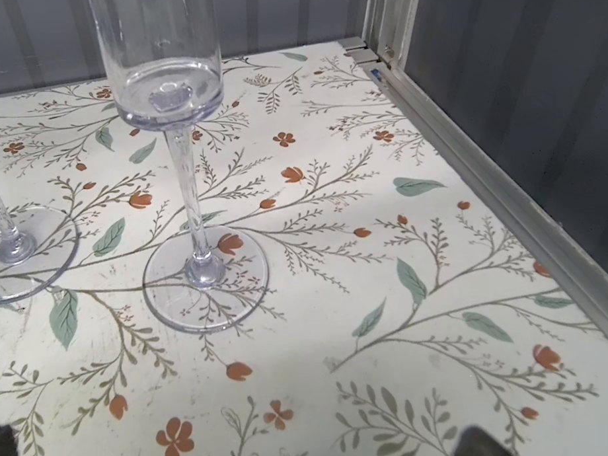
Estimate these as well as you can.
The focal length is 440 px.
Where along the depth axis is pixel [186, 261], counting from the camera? The camera is 25.2 centimeters from pixel [186, 261].
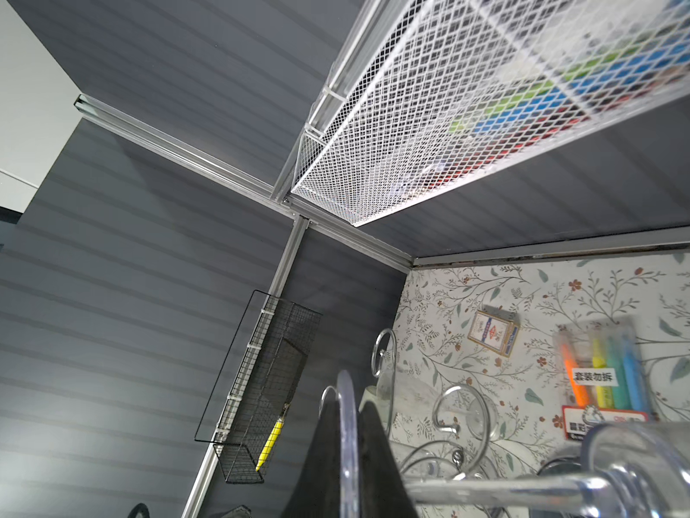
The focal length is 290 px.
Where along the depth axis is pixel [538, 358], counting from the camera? The camera is 47.1 centimeters from pixel [538, 358].
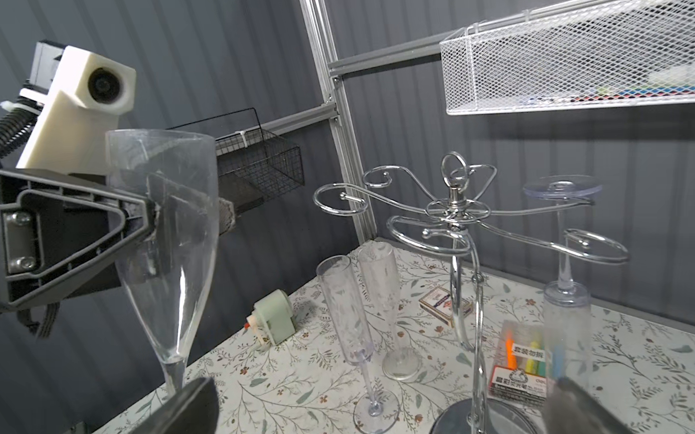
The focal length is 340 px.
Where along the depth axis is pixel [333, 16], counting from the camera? The camera is 82.7 centimeters from pixel [333, 16].
